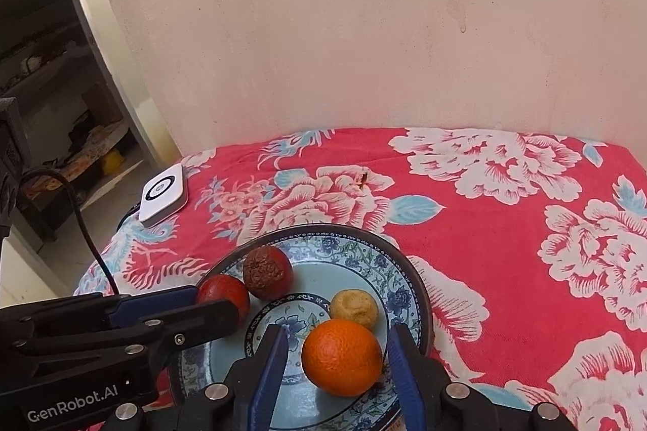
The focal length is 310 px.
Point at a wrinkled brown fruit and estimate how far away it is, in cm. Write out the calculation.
Location: (267, 272)
Edges: (256, 248), (277, 298)
Size in pixels = √((277 - 256)² + (298 - 248)²) = 54 px
Physical size ≈ 3.1 cm
Depth = focal length · physical size / size in pixels = 310 · 3.1 / 54 = 17.8 cm
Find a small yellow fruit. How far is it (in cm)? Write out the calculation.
Location: (354, 310)
Edges: (332, 298), (379, 315)
Size in pixels = √((379 - 332)² + (315 - 298)²) = 50 px
Physical size ≈ 2.4 cm
Depth = focal length · physical size / size in pixels = 310 · 2.4 / 50 = 14.9 cm
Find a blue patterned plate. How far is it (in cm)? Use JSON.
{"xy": [405, 287], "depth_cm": 15.9}
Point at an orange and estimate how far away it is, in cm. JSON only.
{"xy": [341, 358], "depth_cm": 11.6}
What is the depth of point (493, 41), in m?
0.198
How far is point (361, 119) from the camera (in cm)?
29.4
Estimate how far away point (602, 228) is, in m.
0.160
